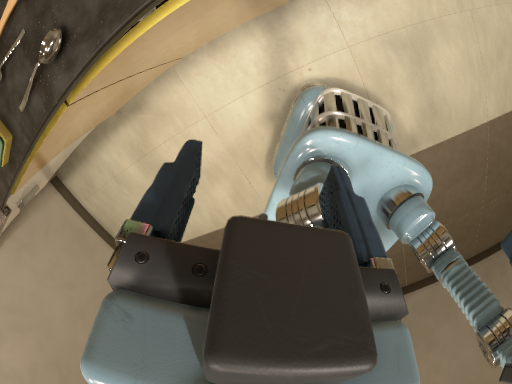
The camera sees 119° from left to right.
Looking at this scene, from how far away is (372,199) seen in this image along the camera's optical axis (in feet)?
2.265

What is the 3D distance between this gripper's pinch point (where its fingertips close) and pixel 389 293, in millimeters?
108

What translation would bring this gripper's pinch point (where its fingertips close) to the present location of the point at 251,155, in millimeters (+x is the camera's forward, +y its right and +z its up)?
(1048, -28, 166)

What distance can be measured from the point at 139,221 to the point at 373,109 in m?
0.944

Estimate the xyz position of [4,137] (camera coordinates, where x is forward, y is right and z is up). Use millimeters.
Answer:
(283, -475, 103)

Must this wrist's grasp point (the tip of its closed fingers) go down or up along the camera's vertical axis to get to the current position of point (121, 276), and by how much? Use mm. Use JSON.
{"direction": "down", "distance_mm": 37}

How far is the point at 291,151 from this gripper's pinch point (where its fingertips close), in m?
0.504

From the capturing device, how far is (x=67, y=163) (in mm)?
1309

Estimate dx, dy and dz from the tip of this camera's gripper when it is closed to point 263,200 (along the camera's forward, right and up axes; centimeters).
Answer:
(120.8, 3.6, -6.1)

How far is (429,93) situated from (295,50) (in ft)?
2.229

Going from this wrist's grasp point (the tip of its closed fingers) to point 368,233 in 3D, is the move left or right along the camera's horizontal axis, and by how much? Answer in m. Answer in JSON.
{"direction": "right", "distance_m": 0.047}

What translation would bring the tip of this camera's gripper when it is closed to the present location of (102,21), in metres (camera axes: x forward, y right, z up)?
(0.049, -0.191, 0.192)

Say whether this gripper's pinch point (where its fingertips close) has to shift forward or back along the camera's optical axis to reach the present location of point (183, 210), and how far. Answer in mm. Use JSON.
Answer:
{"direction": "back", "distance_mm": 35}

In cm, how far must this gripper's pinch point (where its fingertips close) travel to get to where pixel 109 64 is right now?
32.4

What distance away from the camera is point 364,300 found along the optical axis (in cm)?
4.3

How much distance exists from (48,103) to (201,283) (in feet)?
1.324

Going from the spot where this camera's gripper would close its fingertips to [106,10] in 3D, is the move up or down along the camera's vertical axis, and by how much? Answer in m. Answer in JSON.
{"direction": "up", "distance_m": 0.202}

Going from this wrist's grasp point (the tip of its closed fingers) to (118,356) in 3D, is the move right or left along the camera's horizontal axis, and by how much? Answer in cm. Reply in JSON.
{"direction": "left", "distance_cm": 3.7}

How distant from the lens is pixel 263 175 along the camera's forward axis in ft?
4.164

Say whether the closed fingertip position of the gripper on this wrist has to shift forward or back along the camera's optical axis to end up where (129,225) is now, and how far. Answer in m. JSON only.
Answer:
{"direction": "back", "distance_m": 0.074}
